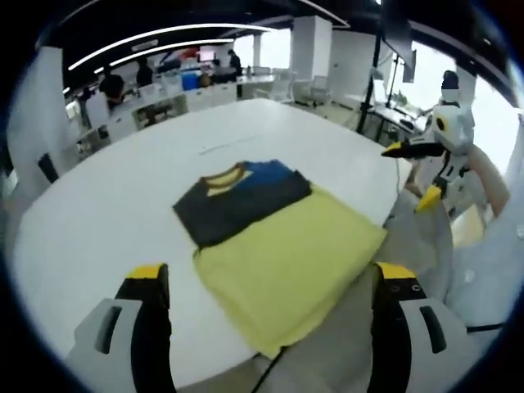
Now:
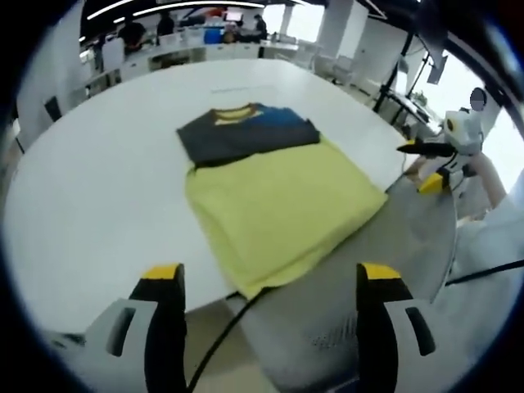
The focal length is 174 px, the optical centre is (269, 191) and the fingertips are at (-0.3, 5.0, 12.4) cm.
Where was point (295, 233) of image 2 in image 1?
[303, 294]
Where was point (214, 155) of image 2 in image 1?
[214, 233]
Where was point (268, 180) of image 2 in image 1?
[270, 249]
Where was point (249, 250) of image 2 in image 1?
[263, 318]
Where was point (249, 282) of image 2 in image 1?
[269, 344]
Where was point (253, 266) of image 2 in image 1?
[269, 330]
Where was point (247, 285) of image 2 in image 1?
[267, 346]
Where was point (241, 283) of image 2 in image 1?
[261, 346]
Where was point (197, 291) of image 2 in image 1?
[226, 357]
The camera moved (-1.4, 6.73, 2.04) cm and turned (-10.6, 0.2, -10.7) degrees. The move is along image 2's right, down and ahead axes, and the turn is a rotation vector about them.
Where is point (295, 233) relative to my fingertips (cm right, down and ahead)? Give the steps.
Same point in image 1: (303, 294)
Lens distortion: too large to triangulate
Depth by eye ~ 25.4 cm
Right of the camera ~ 4.0 cm
Down from the camera ~ 6.3 cm
From the fingertips = (right, down, depth) - fingertips = (4.0, 6.3, 25.4) - (-0.3, 5.0, 12.4) = (4.3, 1.3, 13.0) cm
Would the fingertips close on that exact spot? no
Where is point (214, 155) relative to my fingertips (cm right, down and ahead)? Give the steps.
Same point in image 1: (214, 233)
Lens distortion: too large to triangulate
Depth by eye ~ 31.5 cm
Right of the camera ~ -10.5 cm
Down from the camera ~ -6.9 cm
From the fingertips = (right, down, depth) - fingertips = (-10.5, -6.9, 31.5) - (-0.3, 5.0, 12.4) = (-10.2, -11.9, 19.1) cm
Would the fingertips close on that exact spot? no
